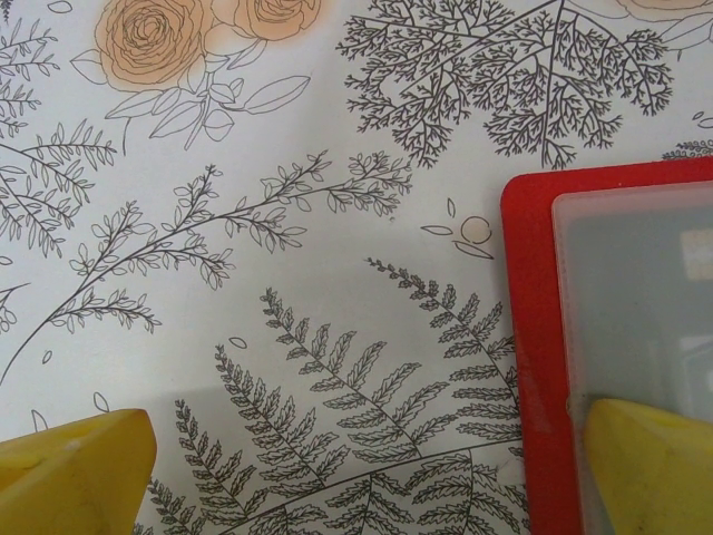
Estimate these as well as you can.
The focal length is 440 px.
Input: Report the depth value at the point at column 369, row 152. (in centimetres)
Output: 11.7 centimetres
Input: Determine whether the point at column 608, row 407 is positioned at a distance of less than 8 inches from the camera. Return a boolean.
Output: true
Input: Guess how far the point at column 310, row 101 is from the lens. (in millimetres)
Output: 122 millimetres
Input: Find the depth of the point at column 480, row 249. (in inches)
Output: 4.3 inches
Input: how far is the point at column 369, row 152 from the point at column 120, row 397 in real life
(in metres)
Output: 0.095 metres
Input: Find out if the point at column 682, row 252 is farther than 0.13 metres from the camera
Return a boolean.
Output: false
